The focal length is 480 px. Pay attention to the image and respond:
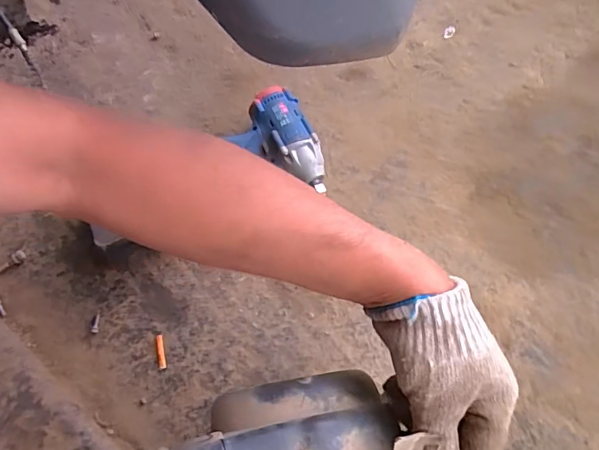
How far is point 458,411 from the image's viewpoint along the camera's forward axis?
0.32 meters

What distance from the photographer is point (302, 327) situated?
1.807 ft

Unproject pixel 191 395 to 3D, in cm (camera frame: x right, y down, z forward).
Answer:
(-12.3, 19.3, 52.7)

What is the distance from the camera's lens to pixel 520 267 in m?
0.58

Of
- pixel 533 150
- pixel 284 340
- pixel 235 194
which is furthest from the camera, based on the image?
pixel 533 150

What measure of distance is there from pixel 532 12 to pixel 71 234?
697 millimetres

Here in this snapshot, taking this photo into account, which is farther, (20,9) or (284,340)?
(20,9)

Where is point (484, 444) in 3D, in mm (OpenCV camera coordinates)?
(121, 145, 326)

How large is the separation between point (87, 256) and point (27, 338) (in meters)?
0.12

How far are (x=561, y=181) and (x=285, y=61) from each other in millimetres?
491

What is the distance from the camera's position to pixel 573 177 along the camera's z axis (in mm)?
620

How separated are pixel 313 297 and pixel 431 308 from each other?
26.0 centimetres

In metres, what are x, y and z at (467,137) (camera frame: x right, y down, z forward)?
(0.212, -0.111, 0.632)

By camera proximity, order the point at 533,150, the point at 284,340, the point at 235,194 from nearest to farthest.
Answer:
the point at 235,194, the point at 284,340, the point at 533,150

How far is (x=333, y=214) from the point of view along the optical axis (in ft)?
1.04

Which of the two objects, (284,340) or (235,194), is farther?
(284,340)

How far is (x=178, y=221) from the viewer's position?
300 millimetres

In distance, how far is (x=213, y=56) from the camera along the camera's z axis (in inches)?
26.13

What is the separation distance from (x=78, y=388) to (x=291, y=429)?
323 millimetres

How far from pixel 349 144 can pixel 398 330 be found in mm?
341

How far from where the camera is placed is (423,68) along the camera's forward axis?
66.9cm

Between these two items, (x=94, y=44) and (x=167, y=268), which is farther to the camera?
(x=94, y=44)

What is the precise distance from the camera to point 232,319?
0.55 m
